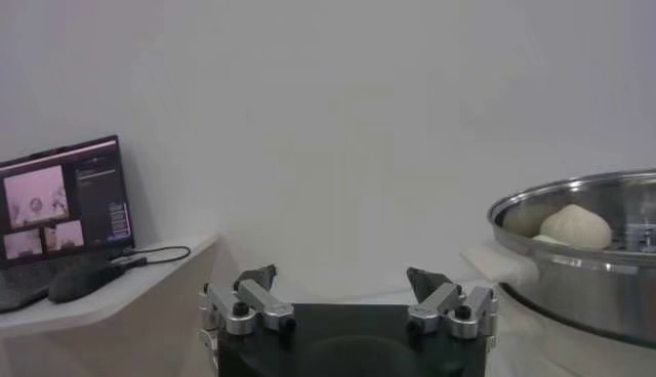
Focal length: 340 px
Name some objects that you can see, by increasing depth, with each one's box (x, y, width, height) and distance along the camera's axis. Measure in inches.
1. silver metal steamer pot: [488, 170, 168, 178]; 10.1 in
2. white steamed bun: [540, 205, 72, 45]; 16.7 in
3. black computer mouse: [48, 261, 80, 42]; 18.9 in
4. black laptop: [0, 136, 134, 176]; 28.6 in

